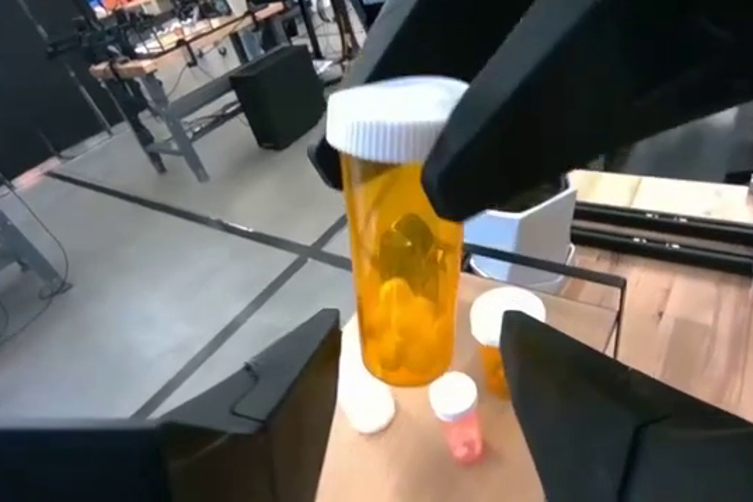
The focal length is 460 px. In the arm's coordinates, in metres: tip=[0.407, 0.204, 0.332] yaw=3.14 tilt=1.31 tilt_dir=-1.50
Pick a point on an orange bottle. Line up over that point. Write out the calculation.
Orange bottle: at (400, 264)
Spot straight below the gripper: (430, 332)
Offset right in the image ≈ -0.003 m
Offset up in the image ≈ 0.002 m
Image right, in the arm's axes = (cos(yaw), sin(yaw)) = (cos(3.14), sin(3.14)) = (-1.000, 0.002)
Image up, in the arm's axes = (-sin(yaw), cos(yaw)) = (-0.002, -1.000)
Move = offset right · image right + offset up · image up = -0.003 · (-1.000, 0.002) + 0.002 · (-0.002, -1.000) = (0.003, -0.002) m
New position = tip + move = (0.407, 0.204) + (0.003, -0.002) = (0.410, 0.202) m
Length of the move = √(0.003² + (-0.002)²) = 0.004 m
Lined up before the move (within 0.02 m)? 0.004 < 0.02, so yes
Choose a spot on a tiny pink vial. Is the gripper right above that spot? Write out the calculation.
Tiny pink vial: at (456, 404)
Spot straight below the gripper: (430, 332)
Offset right in the image ≈ -0.007 m (as if seen from straight overhead; perspective puts the point's pixel right of the landing spot)
Offset up in the image ≈ 0.076 m (as if seen from straight overhead; perspective puts the point's pixel below the landing spot)
Image right, in the arm's axes = (cos(yaw), sin(yaw)) = (cos(3.14), sin(3.14)) = (-1.000, 0.002)
Image up, in the arm's axes = (-sin(yaw), cos(yaw)) = (-0.002, -1.000)
Move = offset right · image right + offset up · image up = -0.007 · (-1.000, 0.002) + 0.076 · (-0.002, -1.000) = (0.007, -0.076) m
New position = tip + move = (0.407, 0.204) + (0.007, -0.076) = (0.414, 0.128) m
Length of the move = √(0.007² + (-0.076)²) = 0.076 m
Lined up (within 0.02 m)? 0.076 ≥ 0.02, so no
